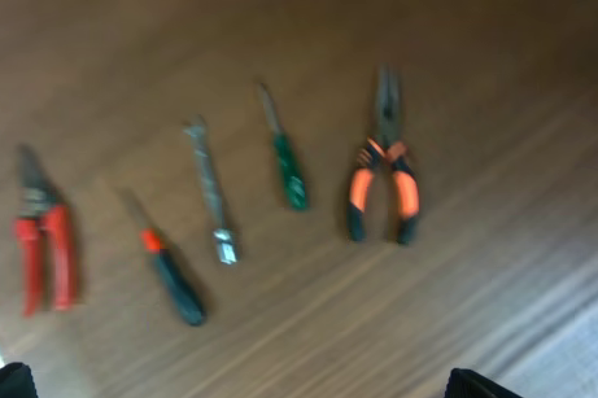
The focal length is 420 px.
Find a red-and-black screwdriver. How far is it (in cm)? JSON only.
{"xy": [186, 300], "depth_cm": 36.7}
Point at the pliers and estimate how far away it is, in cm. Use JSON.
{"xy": [44, 211], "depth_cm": 40.3}
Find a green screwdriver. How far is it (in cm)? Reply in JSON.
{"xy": [289, 173], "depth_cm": 37.9}
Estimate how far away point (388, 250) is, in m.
0.38
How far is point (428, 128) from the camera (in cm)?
38.8
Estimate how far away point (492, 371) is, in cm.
35.3
